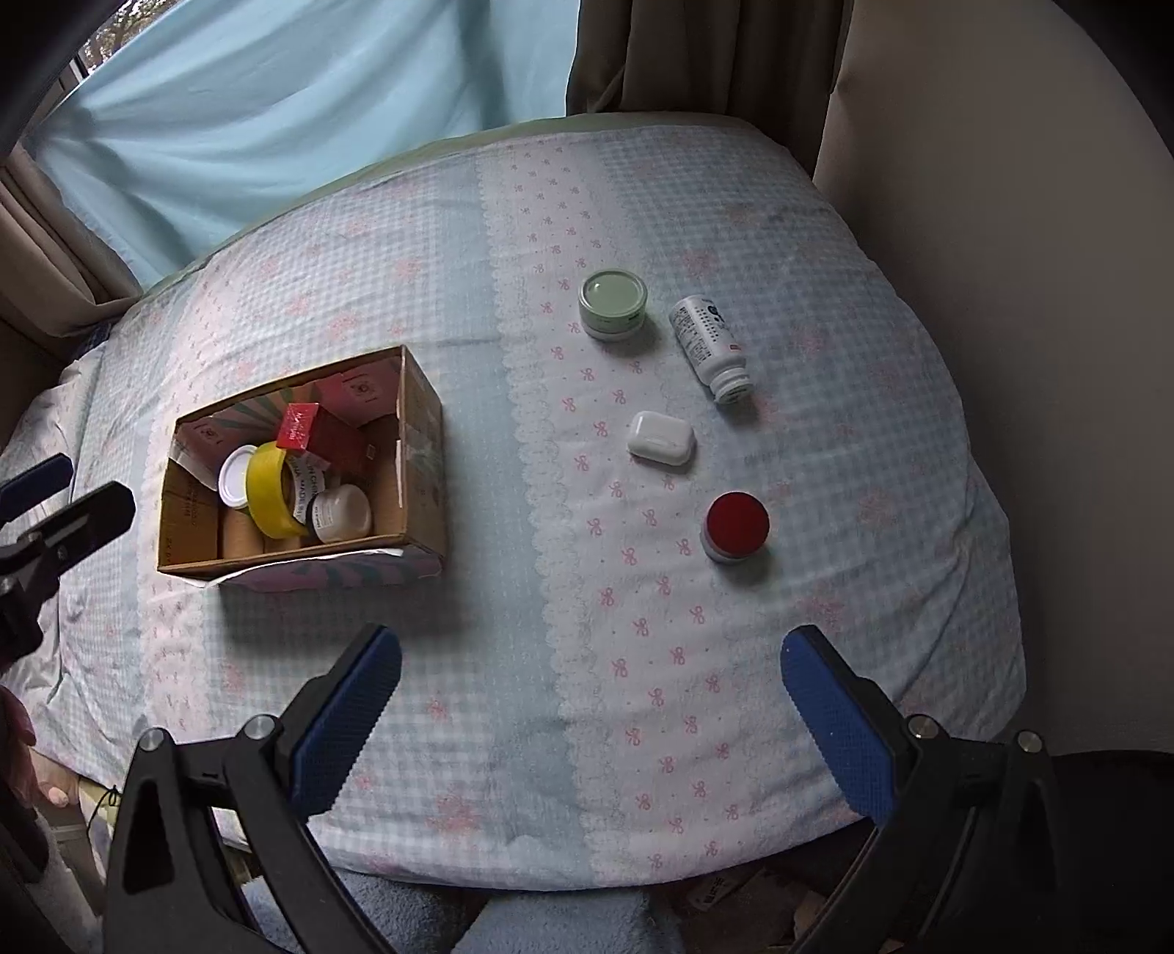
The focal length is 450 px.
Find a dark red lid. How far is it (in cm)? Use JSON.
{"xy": [735, 521], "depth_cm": 34.4}
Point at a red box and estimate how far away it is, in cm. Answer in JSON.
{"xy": [312, 432], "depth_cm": 31.4}
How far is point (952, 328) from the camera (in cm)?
49.1
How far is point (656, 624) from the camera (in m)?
0.36
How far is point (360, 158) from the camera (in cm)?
69.2
